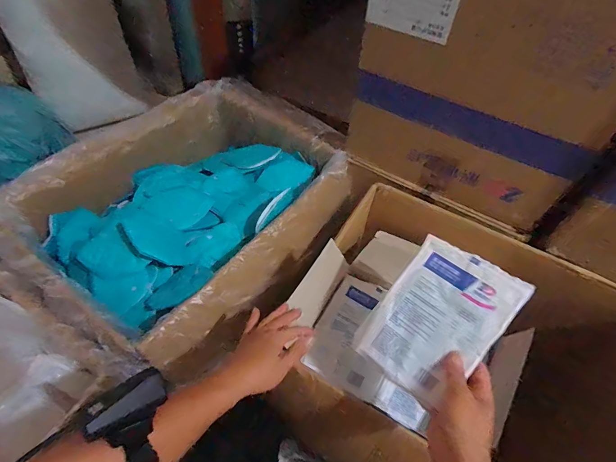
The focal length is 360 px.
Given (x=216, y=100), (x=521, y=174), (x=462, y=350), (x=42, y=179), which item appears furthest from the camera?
(x=216, y=100)

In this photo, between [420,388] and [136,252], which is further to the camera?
[136,252]

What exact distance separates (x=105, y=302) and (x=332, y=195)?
0.48 m

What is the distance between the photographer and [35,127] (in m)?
1.24

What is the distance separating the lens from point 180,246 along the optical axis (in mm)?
691

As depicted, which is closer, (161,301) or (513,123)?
(513,123)

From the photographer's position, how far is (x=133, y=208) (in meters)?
0.72

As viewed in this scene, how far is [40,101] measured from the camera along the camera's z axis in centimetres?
129.4

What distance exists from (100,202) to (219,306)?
47.1 cm

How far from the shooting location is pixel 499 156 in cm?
62.9

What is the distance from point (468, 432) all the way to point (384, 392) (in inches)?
8.24

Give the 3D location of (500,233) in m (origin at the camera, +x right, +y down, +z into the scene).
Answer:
(0.389, 0.006, 0.720)

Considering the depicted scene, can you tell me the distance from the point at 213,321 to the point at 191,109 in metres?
0.58

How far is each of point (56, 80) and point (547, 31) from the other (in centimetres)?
154.2

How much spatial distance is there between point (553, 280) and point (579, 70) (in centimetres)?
41.1

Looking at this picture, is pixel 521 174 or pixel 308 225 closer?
pixel 521 174

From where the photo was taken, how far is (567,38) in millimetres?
466

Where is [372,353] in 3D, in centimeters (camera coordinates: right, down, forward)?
(8.2, 15.5, 45.3)

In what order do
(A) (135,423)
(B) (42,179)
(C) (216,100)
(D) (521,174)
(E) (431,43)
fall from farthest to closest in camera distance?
1. (C) (216,100)
2. (B) (42,179)
3. (D) (521,174)
4. (E) (431,43)
5. (A) (135,423)

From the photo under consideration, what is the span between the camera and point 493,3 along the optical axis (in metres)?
0.47

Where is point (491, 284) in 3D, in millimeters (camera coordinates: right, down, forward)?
(219, 63, 425)

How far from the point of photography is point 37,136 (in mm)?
1251

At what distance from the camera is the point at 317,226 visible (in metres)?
0.76
